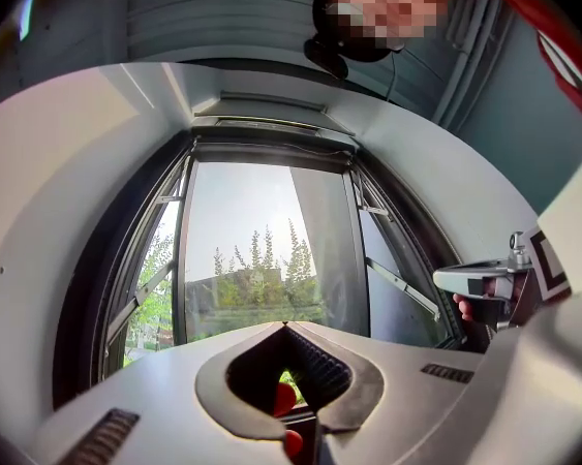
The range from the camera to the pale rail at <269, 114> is 26.0 inches.
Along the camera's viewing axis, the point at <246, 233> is 20.7 inches out.
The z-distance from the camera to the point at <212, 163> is 22.4 inches.
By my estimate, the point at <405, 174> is 18.0 inches from the camera.
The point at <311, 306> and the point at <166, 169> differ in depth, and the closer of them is the point at <166, 169>.
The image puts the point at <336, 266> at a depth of 22.7 inches.
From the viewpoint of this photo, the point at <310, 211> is 24.2 inches away.
